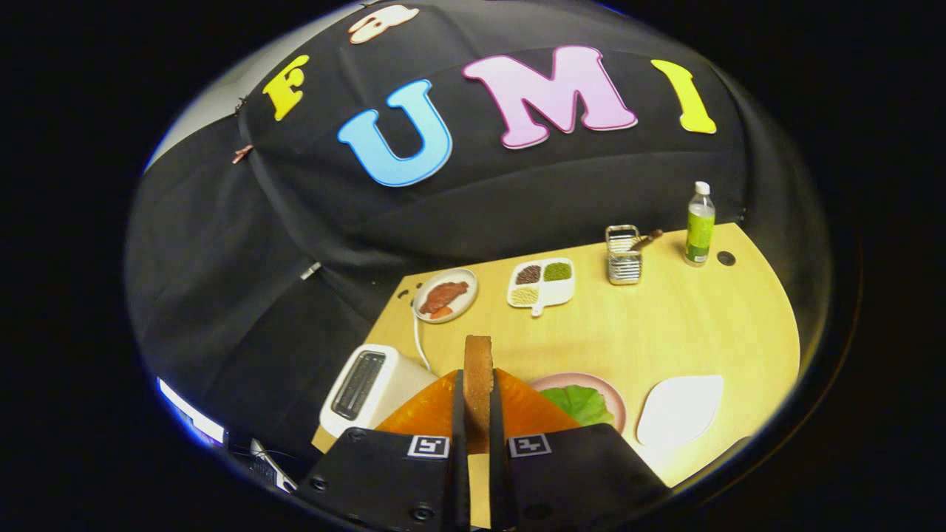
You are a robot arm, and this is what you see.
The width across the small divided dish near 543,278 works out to 16.3 centimetres.
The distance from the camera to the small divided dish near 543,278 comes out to 56.9 centimetres.
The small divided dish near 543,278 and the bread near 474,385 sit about 48.3 centimetres from each other.
